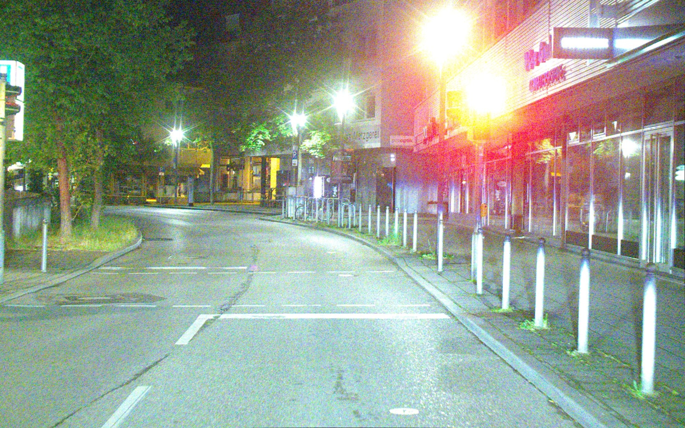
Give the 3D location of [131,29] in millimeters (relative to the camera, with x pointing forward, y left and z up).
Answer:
(27309, 4660, 4004)

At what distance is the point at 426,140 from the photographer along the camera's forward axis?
52.2 metres

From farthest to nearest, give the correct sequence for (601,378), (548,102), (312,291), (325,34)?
(325,34) > (548,102) > (312,291) > (601,378)

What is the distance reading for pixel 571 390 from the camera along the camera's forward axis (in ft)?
28.7

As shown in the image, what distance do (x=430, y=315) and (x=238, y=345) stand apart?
3387mm

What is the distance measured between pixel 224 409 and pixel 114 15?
1948cm

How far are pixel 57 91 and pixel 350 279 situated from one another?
410 inches

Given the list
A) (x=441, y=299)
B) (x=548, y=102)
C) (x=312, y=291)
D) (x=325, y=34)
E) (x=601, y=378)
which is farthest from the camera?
(x=325, y=34)

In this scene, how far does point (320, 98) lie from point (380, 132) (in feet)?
27.8

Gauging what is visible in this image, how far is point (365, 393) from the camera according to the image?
9.23m

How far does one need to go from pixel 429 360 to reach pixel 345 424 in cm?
312

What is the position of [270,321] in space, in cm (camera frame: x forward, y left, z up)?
(1408, 80, -128)

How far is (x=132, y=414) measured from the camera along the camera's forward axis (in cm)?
825

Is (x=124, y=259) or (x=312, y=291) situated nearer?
(x=312, y=291)

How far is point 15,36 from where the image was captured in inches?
1026

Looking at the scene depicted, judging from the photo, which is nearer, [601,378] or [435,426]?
[435,426]

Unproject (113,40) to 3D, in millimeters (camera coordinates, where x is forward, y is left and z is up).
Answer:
(26446, 4900, 3644)

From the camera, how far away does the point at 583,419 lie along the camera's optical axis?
8.00 metres

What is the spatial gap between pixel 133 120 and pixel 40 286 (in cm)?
2450

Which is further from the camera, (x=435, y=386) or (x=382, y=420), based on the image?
(x=435, y=386)

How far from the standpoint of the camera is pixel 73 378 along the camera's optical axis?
975 centimetres

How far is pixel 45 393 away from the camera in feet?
29.8

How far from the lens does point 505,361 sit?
10.9m
